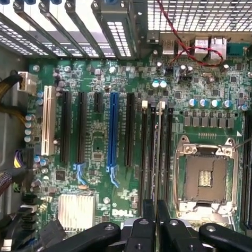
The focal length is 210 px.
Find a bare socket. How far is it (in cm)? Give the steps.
Position in the image: (204, 178)
Edge pixels: (172, 179), (237, 182)
Apparent span = √((237 − 172)² + (182 − 179)²) = 65 px
Actual span ≈ 7.8 cm
Distance = focal length × actual span / apparent span = 210 × 7.8 / 65 = 25.2 cm
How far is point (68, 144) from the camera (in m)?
0.265
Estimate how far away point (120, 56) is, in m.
0.255
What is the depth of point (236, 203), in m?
0.254
